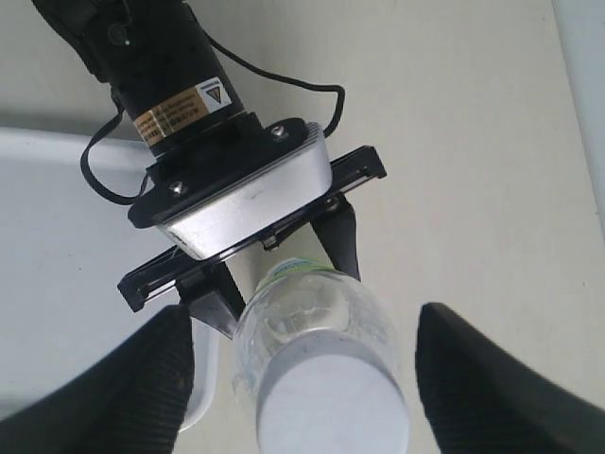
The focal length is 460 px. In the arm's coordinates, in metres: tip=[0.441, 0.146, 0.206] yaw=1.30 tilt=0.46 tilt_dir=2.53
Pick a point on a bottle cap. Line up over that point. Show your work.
Bottle cap: pixel (331, 408)
Going straight down, the gripper lands at: (304, 336)
Error right in the image ≈ 0.005 m
Error up in the image ≈ -0.015 m
Image right, in the arm's axes = (cos(yaw), sin(yaw)) = (cos(1.30), sin(1.30)) = (0.267, 0.964)
Image up, in the arm's axes = (-sin(yaw), cos(yaw)) = (-0.964, 0.267)
Move = error right · image right + error up · image up = 0.005 · (0.267, 0.964) + (-0.015) · (-0.964, 0.267) = (0.016, 0.001) m
Goal = tip + move = (0.441, 0.146) + (0.016, 0.001) = (0.457, 0.147) m
Distance to move = √(0.016² + 0.001²) = 0.016 m
Lined up before moving (within 0.02 m)? 0.016 < 0.02, so yes
